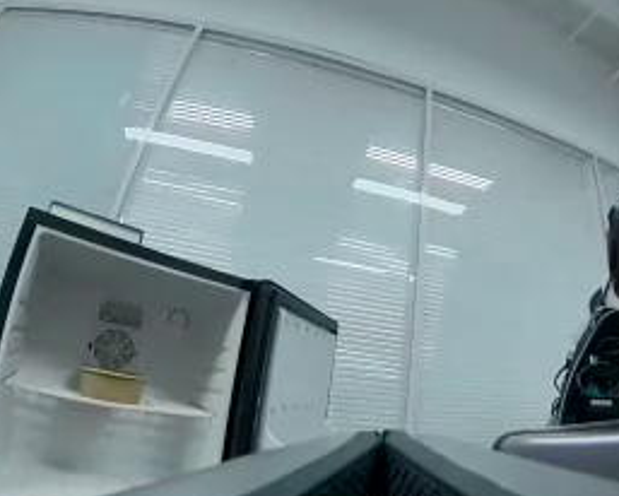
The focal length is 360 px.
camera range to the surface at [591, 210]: 1588 mm
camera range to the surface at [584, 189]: 1624 mm
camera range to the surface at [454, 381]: 1205 mm
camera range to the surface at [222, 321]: 731 mm
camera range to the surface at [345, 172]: 1408 mm
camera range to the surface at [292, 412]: 743 mm
